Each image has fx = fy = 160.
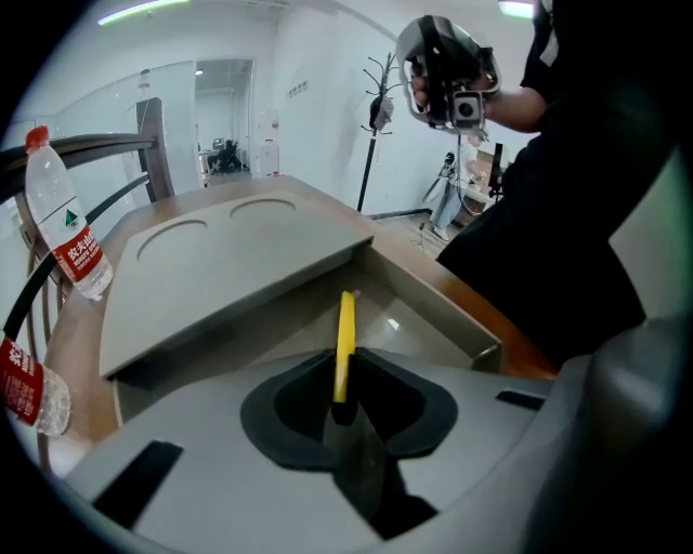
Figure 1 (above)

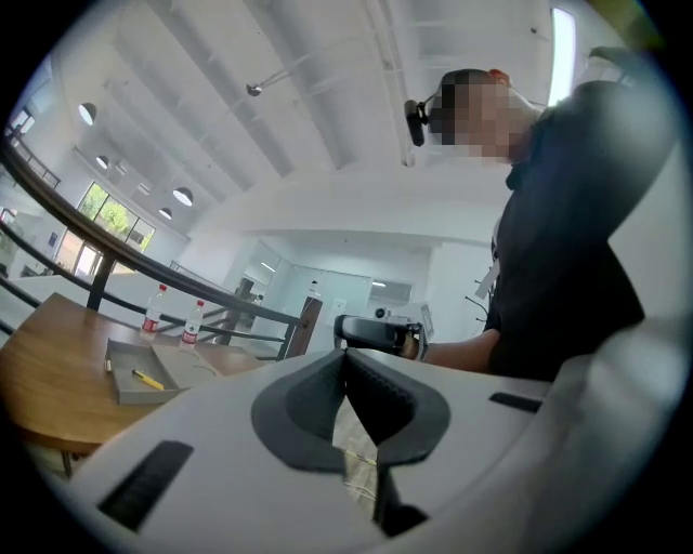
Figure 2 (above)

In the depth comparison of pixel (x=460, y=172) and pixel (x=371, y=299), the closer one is pixel (x=460, y=172).
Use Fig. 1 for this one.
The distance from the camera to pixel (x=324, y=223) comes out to 0.187 m.
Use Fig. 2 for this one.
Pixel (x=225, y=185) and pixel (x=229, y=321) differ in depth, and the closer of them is pixel (x=229, y=321).
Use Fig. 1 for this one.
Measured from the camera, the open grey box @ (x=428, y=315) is 0.151 m away.
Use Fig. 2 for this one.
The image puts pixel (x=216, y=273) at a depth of 3.222 m.
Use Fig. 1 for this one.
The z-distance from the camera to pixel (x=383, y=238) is 0.278 m.
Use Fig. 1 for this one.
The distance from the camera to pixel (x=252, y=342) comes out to 0.118 m.
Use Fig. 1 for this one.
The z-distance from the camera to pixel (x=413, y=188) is 2.344 m.
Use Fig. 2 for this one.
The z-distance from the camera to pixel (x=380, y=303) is 3.884 m.
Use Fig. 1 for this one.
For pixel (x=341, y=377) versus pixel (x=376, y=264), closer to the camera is pixel (x=341, y=377).
